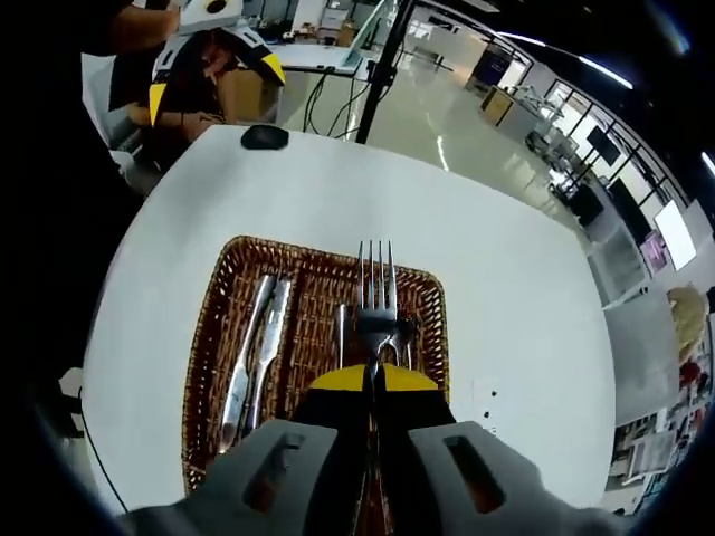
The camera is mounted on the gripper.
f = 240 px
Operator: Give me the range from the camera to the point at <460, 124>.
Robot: 306.4 cm
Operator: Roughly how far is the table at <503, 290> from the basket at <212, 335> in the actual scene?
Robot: 44.4 cm
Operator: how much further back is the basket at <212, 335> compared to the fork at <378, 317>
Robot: 5.0 cm
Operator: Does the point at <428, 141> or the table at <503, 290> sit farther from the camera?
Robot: The point at <428, 141>
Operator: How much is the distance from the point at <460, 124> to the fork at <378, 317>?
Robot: 389.8 cm
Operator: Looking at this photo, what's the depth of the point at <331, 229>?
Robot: 34.2 cm
